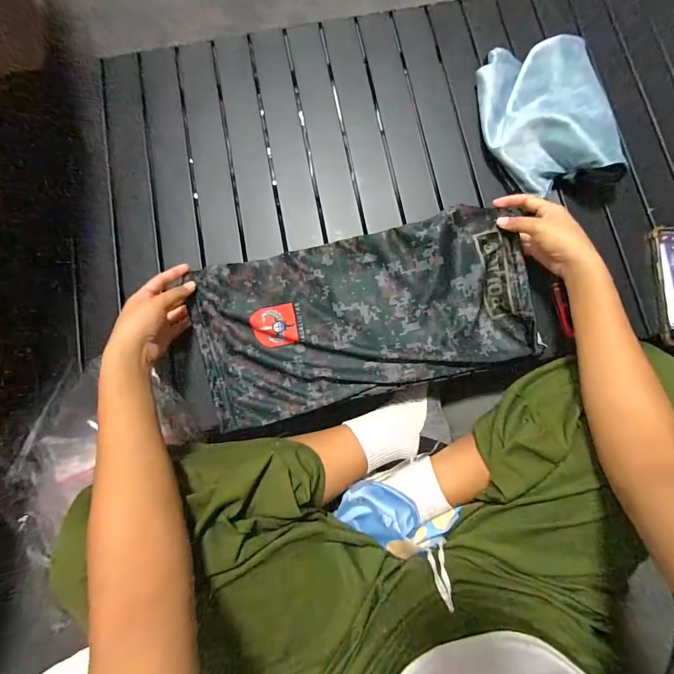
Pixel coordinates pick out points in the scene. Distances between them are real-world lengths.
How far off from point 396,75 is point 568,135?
0.272 m

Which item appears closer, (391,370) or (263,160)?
(391,370)

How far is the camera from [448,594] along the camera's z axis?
1.236 feet

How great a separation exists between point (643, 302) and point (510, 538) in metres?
0.363

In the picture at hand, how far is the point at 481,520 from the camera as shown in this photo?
0.442 meters

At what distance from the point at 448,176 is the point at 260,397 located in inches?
16.29

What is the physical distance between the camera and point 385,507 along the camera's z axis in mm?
460

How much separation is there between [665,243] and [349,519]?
1.887ft

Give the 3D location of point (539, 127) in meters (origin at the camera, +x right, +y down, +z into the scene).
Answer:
(0.271, -0.281, 0.430)

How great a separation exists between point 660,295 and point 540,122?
289 millimetres

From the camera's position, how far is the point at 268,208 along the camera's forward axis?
1.684 feet

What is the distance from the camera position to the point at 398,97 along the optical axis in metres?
0.510

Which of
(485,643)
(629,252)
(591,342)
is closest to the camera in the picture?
(485,643)

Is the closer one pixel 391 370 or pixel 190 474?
pixel 190 474

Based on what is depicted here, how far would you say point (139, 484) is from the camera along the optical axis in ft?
1.054

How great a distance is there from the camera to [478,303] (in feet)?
1.503

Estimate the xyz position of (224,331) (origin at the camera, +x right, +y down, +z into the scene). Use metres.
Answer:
(-0.149, -0.009, 0.488)

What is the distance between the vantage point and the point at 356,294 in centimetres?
48.9

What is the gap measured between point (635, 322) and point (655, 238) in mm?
121

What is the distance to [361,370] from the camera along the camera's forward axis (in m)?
0.473

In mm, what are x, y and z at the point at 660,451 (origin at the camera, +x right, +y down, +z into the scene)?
(278, 97, 286)

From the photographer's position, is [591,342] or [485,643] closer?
[485,643]

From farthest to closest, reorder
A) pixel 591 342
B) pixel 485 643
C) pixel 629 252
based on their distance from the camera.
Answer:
pixel 629 252 > pixel 591 342 > pixel 485 643
